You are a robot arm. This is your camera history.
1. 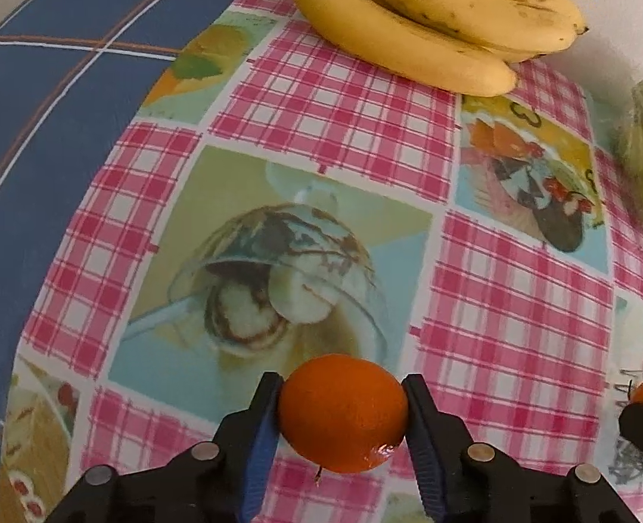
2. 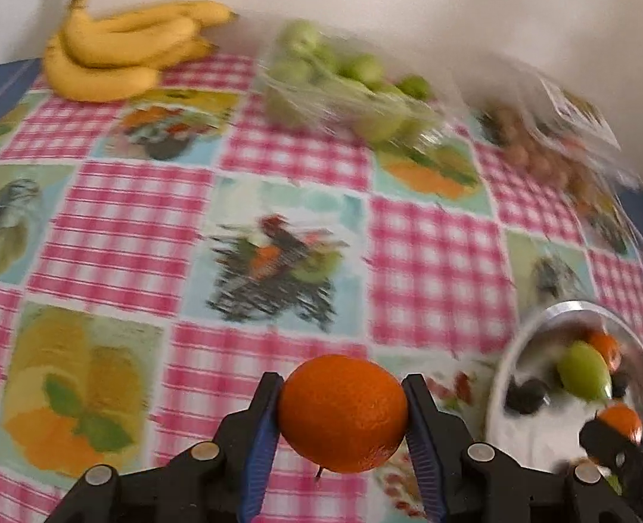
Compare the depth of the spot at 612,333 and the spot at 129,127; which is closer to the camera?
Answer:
The spot at 612,333
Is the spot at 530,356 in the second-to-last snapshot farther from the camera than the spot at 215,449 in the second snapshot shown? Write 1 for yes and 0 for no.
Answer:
1
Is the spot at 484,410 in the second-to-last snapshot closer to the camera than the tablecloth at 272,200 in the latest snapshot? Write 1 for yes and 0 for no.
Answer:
1
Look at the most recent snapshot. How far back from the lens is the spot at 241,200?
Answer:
Roughly 0.27 meters
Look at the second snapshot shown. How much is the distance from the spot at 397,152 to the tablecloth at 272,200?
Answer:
Roughly 0.13 meters
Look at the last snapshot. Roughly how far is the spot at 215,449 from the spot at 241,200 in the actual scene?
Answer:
Roughly 0.22 meters
